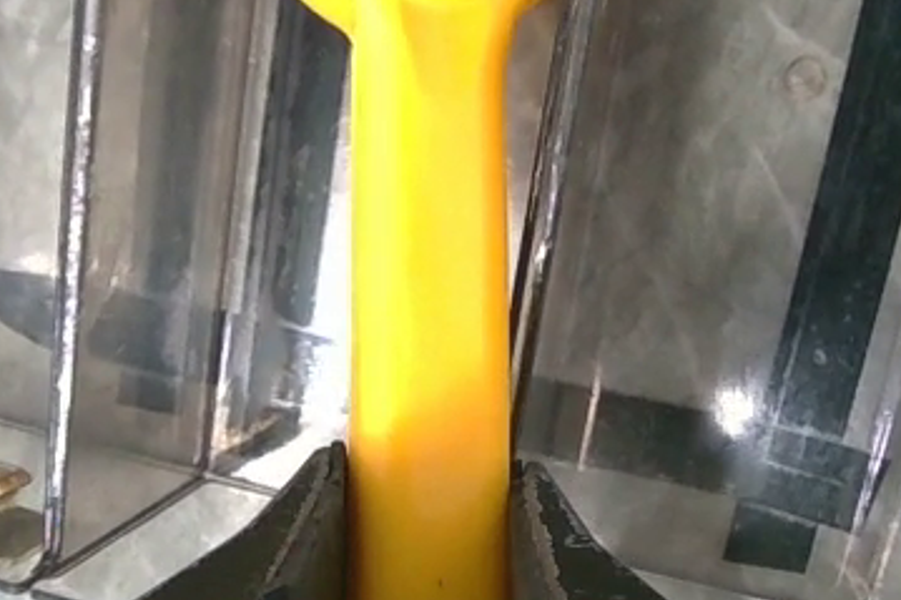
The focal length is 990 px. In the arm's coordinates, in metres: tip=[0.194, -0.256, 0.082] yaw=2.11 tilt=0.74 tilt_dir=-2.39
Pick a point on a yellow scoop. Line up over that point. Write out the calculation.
Yellow scoop: at (427, 257)
Going straight down, the gripper lands at: (439, 479)
Offset right in the picture ≈ -0.001 m
Offset up in the picture ≈ 0.034 m
Picture right, in the arm's axes = (cos(yaw), sin(yaw)) = (cos(2.11), sin(2.11)) = (-0.513, 0.858)
Picture up, in the arm's axes = (-sin(yaw), cos(yaw)) = (-0.858, -0.513)
Move = offset right × picture right + offset up × picture up = -0.001 × (-0.513, 0.858) + 0.034 × (-0.858, -0.513) = (-0.029, -0.018) m
Target = tip + move = (0.194, -0.256) + (-0.029, -0.018) = (0.165, -0.274) m
Distance to move = √((-0.029)² + (-0.018)²) = 0.034 m
Lined up before moving (within 0.02 m)? 0.034 ≥ 0.02, so no
